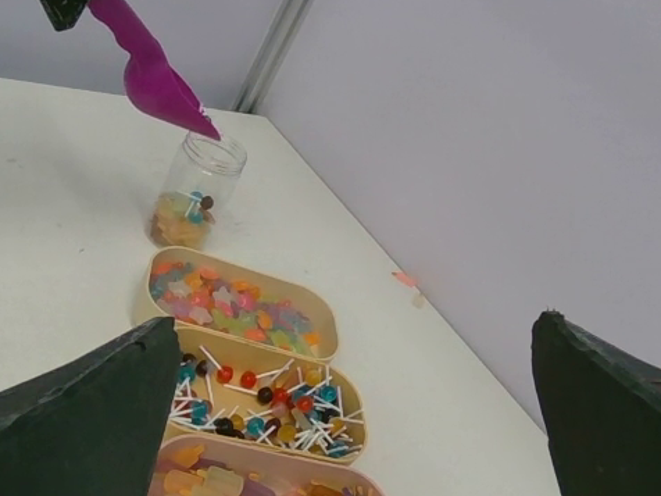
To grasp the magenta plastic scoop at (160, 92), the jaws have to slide left.
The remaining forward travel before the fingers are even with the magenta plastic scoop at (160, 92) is 32.7 cm.
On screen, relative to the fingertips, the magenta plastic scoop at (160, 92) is higher.
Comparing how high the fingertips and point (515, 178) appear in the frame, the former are lower.
